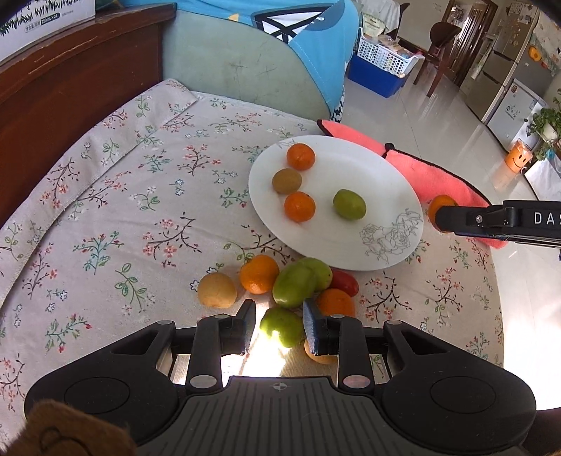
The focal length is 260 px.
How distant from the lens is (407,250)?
248mm

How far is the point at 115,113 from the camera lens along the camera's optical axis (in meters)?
0.267

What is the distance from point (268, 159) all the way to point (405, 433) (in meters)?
0.294

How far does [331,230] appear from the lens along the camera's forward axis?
26.1cm

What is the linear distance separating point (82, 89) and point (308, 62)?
319 millimetres

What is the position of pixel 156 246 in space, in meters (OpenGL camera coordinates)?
(-0.112, -0.003, -0.218)

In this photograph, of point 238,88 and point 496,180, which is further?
point 496,180

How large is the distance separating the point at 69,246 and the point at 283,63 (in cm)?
38.2

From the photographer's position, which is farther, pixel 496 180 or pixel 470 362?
pixel 496 180

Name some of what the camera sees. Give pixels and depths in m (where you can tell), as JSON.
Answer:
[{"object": "dark wooden cabinet", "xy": [70, 70]}, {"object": "green fruit", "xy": [349, 204], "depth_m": 0.257}, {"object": "yellow fruit", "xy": [216, 290], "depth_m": 0.187}, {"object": "white plate", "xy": [379, 175], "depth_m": 0.321}, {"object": "kiwi", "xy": [286, 180], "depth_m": 0.261}]

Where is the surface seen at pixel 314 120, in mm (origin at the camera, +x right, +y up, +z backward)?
(57, 210, -416)

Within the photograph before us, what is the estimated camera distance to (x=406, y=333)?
8.8cm

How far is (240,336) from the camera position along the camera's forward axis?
0.105m

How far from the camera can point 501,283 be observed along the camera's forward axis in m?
0.755

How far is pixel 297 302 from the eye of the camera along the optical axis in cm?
18.2

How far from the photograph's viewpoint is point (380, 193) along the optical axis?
0.307m

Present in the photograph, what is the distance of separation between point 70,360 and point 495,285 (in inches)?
19.61

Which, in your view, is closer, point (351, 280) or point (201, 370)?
point (201, 370)
